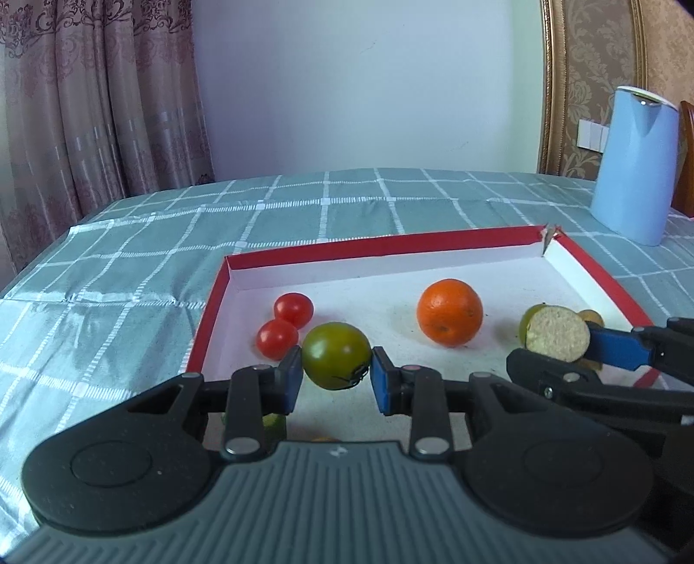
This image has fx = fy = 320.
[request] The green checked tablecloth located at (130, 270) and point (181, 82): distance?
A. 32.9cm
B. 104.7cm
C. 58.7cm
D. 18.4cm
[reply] B
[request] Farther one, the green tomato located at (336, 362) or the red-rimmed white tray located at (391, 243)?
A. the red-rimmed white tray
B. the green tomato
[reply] A
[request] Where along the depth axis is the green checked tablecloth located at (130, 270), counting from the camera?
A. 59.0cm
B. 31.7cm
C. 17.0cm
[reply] B
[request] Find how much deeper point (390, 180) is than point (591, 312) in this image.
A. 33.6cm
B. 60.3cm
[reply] A
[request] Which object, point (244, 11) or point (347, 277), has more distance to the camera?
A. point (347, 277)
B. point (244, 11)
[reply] B
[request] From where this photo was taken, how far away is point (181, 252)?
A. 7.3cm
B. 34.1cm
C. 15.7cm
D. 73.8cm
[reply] B
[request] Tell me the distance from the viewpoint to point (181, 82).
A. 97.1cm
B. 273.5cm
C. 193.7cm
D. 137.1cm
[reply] A
